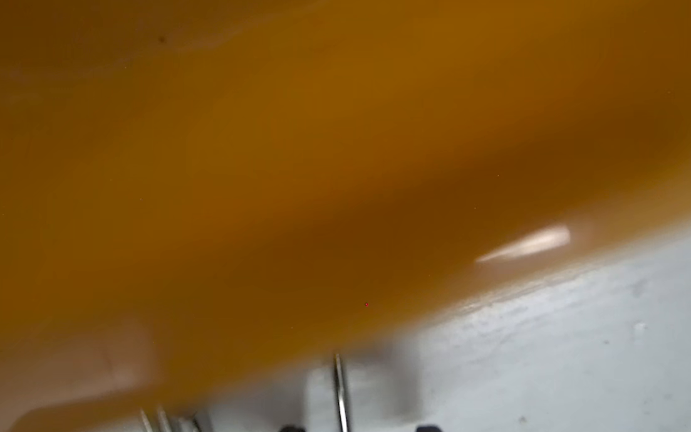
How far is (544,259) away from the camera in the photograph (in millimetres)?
88

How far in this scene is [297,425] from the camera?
101mm

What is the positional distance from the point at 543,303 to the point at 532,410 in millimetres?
28

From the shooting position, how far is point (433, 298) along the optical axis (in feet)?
0.295

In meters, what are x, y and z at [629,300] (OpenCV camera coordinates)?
(0.064, 0.018, 0.092)

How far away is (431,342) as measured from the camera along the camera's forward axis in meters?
0.095

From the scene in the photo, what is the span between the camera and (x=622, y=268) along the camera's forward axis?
0.292 feet

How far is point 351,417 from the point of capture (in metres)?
0.101

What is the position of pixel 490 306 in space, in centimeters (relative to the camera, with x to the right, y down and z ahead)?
(3.2, 1.9, 9.2)

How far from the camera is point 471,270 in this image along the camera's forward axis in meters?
0.087

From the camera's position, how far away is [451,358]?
0.096 m
